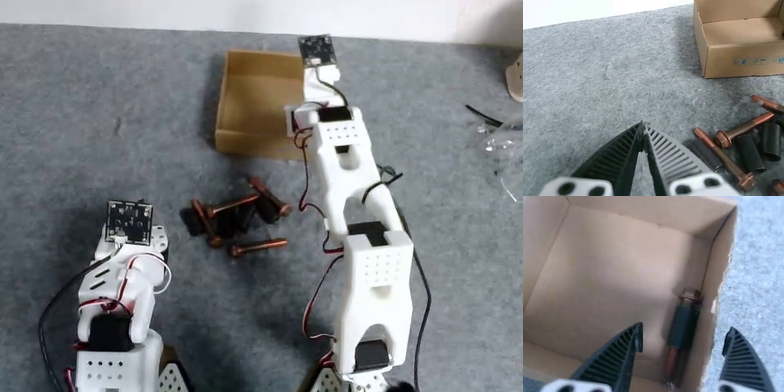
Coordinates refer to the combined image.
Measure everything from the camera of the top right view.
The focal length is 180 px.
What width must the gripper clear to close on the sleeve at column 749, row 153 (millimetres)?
Something like 16 millimetres.

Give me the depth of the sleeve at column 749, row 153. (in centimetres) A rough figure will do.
Maybe 17 centimetres.

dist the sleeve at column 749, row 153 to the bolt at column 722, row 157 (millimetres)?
Roughly 25 millimetres in a straight line.

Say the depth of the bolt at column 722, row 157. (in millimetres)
The camera is 180 millimetres from the bolt at column 722, row 157.

